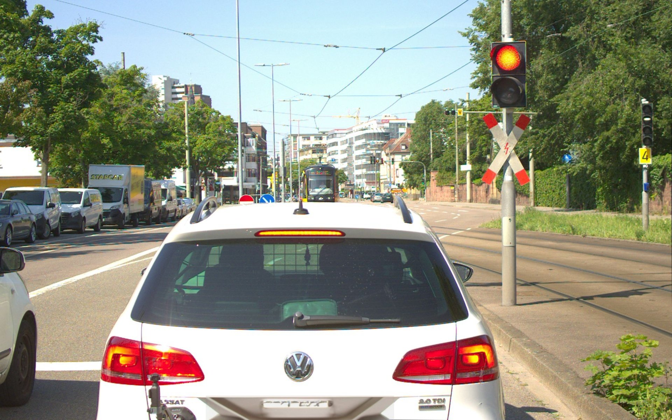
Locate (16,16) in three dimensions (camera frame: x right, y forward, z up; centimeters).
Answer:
(-872, 3295, 516)

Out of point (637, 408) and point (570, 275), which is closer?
point (637, 408)

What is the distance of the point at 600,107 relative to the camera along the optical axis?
52.2 metres

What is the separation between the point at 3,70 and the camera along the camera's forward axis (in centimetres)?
4652

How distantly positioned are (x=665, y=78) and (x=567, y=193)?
2200 cm

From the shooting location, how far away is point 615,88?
2056 inches

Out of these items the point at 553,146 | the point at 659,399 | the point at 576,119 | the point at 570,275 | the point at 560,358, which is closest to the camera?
the point at 659,399

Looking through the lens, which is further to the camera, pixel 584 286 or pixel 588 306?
pixel 584 286

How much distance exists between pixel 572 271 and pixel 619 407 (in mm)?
12181

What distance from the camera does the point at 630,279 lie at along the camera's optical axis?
17736 millimetres

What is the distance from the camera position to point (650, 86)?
168 feet

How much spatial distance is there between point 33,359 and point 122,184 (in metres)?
50.9

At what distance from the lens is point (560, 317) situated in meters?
12.7

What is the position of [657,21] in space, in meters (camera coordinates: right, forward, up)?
(14.52, 53.73, 8.21)

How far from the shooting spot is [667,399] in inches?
294

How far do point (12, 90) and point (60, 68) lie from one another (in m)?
11.2

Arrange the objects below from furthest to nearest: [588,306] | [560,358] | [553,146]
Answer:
[553,146] → [588,306] → [560,358]

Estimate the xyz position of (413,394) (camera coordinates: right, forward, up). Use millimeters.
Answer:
(298, 4451, -695)

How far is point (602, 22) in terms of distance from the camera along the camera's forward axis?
5507cm

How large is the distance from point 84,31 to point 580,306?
45.8 meters

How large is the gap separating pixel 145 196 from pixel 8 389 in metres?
53.1

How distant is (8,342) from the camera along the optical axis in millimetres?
7720
